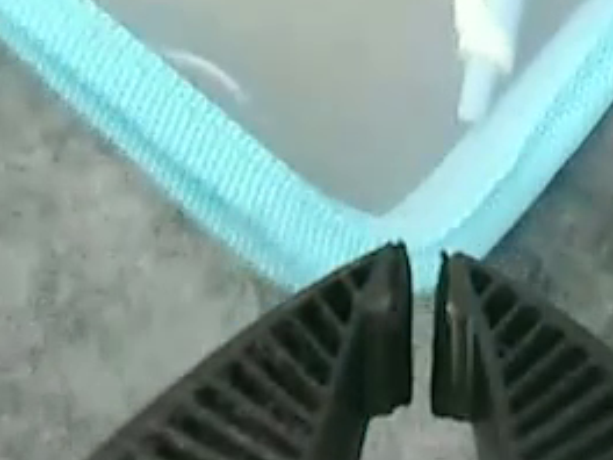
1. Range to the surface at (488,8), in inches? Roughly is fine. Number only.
7
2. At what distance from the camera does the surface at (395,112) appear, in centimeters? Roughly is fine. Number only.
19
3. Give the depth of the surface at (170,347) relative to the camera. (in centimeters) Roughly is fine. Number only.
19
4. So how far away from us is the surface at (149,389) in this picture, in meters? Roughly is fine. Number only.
0.19
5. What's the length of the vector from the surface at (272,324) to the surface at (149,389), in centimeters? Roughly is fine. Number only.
8
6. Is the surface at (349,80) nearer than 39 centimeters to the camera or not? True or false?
true
